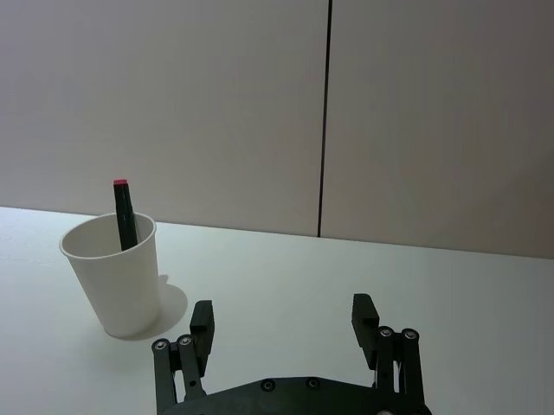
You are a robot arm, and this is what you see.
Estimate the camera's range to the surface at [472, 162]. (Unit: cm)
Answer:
45 centimeters.
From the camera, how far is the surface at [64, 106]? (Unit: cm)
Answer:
53 centimeters.
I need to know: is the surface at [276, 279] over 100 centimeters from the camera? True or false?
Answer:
False.
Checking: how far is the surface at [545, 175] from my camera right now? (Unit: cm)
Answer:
44 centimeters.
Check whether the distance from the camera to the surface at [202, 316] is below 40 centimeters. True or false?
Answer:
True.
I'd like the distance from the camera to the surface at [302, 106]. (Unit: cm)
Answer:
46 centimeters.
